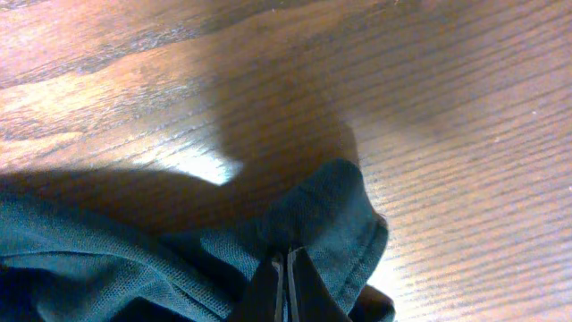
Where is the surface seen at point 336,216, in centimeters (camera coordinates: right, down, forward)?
(2.1, 2.2, 11.4)

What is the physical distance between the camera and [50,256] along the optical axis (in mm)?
127

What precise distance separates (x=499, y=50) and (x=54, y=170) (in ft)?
0.592

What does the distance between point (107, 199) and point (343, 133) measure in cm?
10.4

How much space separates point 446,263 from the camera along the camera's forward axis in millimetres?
132

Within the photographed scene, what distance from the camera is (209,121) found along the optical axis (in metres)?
0.113

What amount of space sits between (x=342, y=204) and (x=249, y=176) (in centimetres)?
3.9

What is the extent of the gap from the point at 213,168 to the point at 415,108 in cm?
8.3

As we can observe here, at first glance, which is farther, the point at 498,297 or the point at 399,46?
the point at 498,297

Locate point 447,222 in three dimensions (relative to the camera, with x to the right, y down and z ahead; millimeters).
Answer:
(71, 27, 126)

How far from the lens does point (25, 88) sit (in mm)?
111

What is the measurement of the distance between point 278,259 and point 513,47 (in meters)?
0.111

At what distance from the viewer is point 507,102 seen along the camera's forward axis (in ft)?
0.360

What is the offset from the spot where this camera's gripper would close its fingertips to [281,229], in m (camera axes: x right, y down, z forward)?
(0.000, -0.007, 0.019)

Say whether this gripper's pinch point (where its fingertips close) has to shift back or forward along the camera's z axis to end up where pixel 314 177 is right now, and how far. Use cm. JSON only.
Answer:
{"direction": "forward", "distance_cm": 2.1}

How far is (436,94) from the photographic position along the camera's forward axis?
109mm

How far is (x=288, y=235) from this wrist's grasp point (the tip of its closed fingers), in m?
0.019

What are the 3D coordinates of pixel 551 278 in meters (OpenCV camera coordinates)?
(0.125, 0.055, 0.134)

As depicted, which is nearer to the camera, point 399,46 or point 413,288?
point 399,46

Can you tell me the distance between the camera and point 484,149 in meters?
0.116

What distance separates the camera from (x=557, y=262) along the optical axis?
13.1 cm

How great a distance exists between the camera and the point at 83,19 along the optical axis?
103mm

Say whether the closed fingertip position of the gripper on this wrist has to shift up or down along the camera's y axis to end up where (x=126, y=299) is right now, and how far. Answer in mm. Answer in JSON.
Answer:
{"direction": "down", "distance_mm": 28}

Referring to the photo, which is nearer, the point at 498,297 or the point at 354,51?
the point at 354,51
